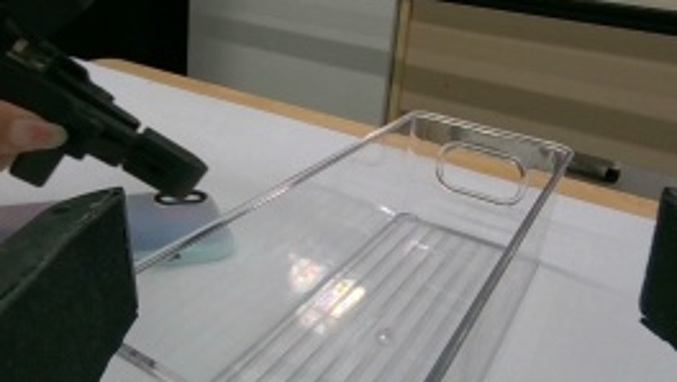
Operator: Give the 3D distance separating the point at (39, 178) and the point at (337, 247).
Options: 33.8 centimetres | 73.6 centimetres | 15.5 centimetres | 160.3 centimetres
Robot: 15.5 centimetres
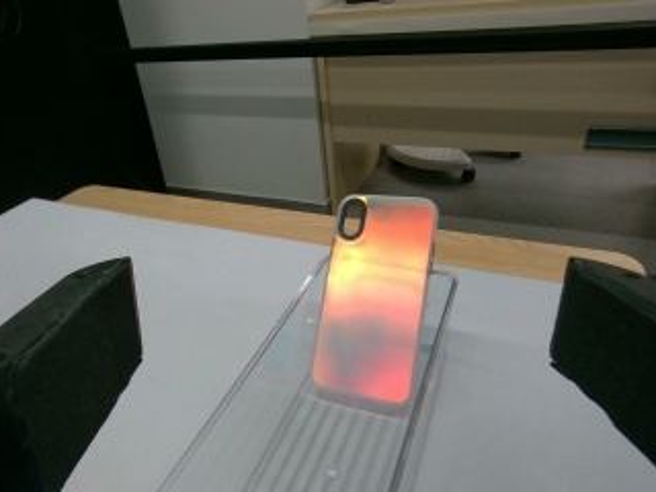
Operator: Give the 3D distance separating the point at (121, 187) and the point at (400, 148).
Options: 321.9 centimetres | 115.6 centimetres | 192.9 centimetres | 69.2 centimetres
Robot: 115.6 centimetres
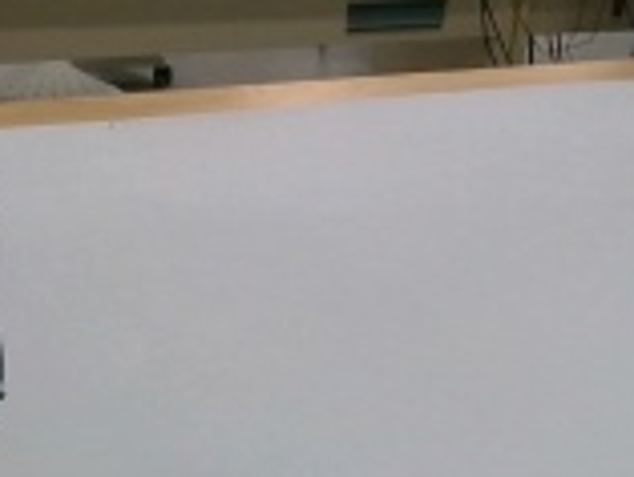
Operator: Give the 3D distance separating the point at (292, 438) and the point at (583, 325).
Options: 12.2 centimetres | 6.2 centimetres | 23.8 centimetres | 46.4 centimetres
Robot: 12.2 centimetres
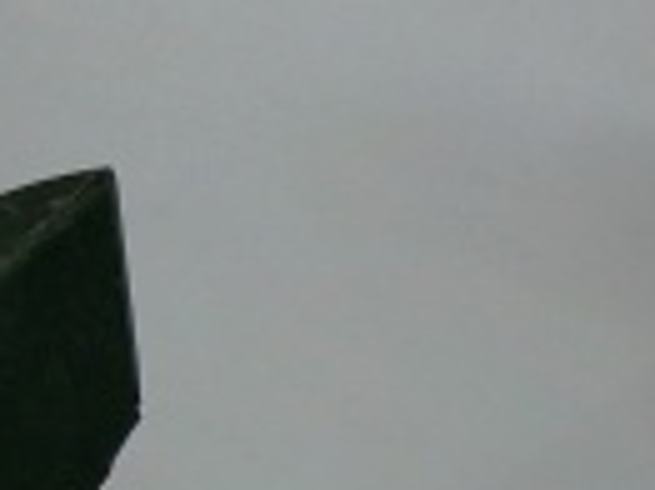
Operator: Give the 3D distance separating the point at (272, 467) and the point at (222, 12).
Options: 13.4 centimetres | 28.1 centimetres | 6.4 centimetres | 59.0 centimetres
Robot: 13.4 centimetres
